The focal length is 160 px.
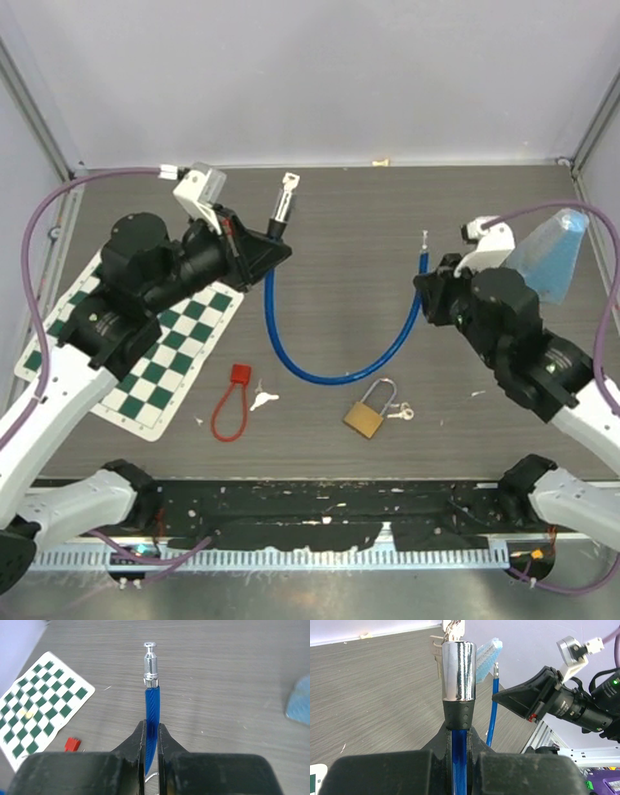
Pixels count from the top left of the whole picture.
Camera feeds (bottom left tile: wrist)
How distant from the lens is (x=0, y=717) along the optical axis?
1.835ft

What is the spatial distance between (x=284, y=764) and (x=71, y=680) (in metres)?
0.634

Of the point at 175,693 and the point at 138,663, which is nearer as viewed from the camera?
the point at 175,693

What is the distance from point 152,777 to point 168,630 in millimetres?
456

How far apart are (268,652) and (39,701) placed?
0.724 metres

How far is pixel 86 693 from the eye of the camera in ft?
1.657

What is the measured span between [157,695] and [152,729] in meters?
0.029

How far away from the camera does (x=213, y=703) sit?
399 mm

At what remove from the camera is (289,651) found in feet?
1.316

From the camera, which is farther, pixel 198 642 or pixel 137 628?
pixel 137 628

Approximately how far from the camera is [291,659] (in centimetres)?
39.2

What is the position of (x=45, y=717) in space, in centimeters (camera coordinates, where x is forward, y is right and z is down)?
(50.9, -35.9, 3.0)

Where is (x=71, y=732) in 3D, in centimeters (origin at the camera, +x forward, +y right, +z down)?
(46.8, -25.2, 7.3)

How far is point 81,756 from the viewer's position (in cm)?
3.4

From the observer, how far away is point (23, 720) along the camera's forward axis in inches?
20.72

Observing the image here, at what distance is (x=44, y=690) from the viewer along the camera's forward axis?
0.555 m

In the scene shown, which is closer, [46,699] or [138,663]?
[138,663]

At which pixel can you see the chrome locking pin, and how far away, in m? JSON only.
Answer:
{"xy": [150, 665], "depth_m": 0.111}
